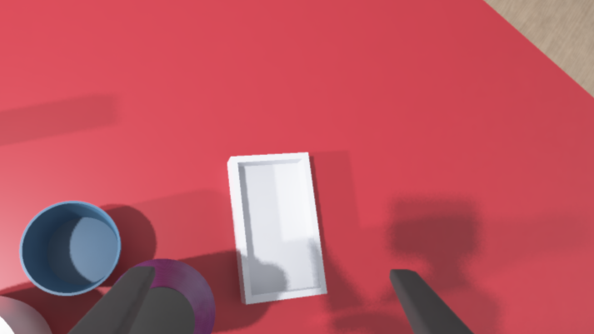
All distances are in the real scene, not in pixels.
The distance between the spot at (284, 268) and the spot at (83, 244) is 156 millimetres.
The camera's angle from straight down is 22 degrees.
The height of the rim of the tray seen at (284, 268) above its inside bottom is 16 millimetres.
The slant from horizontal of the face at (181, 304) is 0 degrees.
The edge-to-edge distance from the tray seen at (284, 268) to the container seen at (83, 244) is 86 millimetres.
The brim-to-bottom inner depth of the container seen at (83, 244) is 43 millimetres.
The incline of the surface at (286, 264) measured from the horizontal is 0 degrees.
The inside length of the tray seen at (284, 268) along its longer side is 105 millimetres.
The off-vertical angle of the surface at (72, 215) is 8 degrees.
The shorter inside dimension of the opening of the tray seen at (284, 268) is 55 millimetres.
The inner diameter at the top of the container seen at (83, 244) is 58 millimetres.
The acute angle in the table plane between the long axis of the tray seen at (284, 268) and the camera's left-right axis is 82 degrees.
